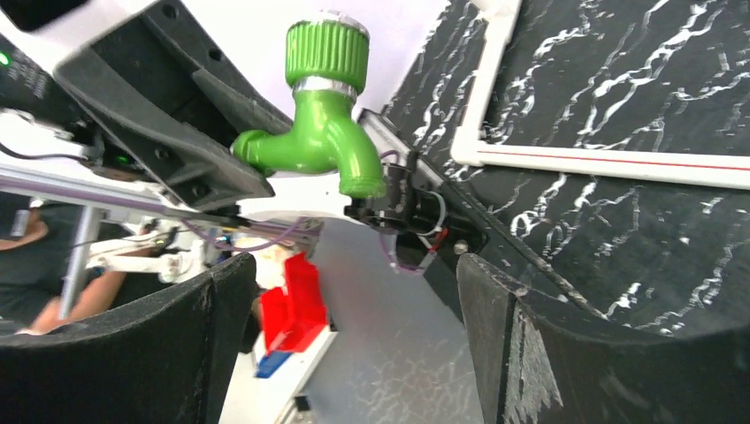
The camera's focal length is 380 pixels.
how far is the green faucet away from the gripper tips
A: 2.4 centimetres
B: 5.2 centimetres
C: 1.1 centimetres
Answer: B: 5.2 centimetres
